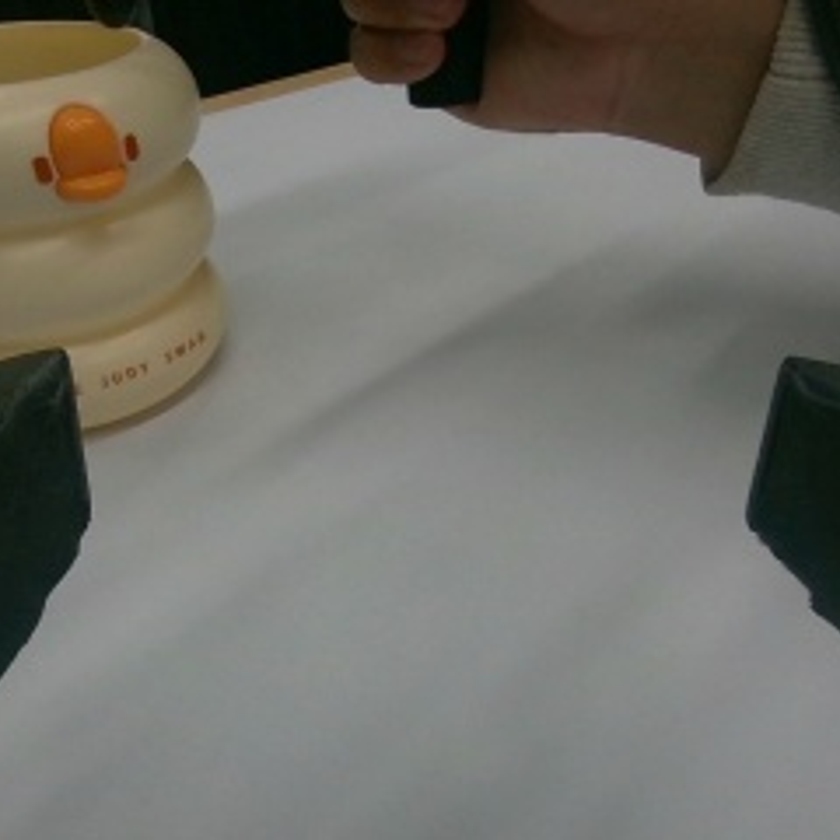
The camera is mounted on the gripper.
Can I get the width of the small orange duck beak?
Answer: 1.5 centimetres
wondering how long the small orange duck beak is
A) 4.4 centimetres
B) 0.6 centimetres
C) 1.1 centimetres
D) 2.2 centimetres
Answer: D
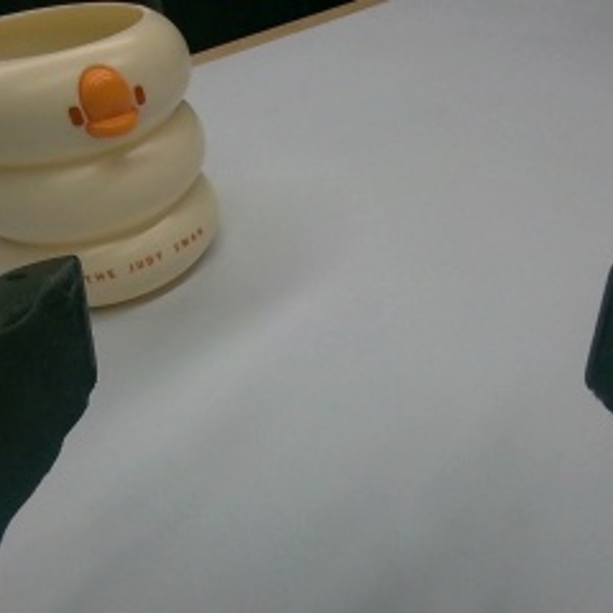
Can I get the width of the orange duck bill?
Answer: 1.7 centimetres
